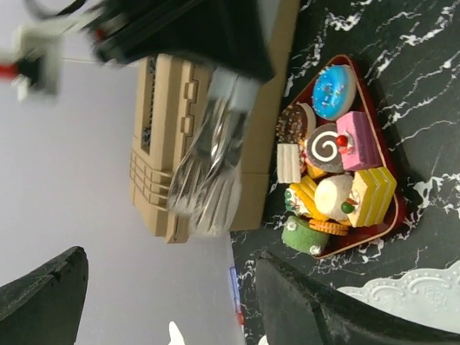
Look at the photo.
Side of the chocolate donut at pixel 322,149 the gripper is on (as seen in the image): left
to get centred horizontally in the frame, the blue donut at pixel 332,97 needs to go left.
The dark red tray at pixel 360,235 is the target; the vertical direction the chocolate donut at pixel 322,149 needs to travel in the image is down.
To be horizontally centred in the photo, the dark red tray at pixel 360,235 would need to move left.
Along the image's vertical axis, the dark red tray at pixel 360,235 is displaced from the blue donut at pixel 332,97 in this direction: down.
